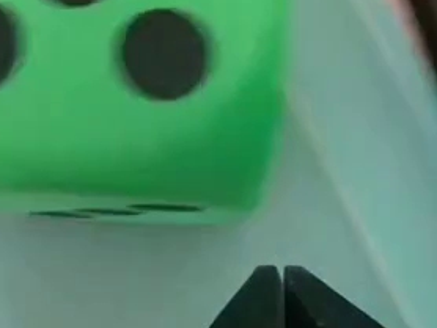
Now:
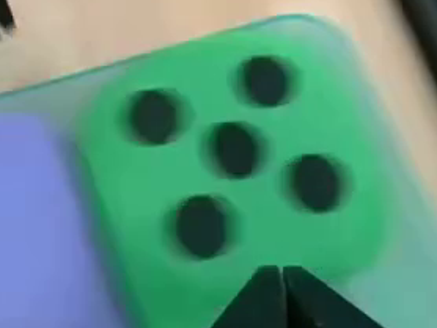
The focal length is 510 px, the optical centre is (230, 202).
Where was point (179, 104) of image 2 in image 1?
out of view
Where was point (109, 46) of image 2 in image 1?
out of view
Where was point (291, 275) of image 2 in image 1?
on the gripper
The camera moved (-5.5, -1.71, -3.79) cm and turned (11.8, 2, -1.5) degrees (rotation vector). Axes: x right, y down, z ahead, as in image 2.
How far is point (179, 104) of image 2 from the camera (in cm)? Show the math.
Same point in image 1: out of view, so can't triangulate
Estimated depth ≈ 13.8 cm
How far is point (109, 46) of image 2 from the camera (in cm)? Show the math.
Same point in image 1: out of view, so can't triangulate
Estimated depth ≈ 23.5 cm
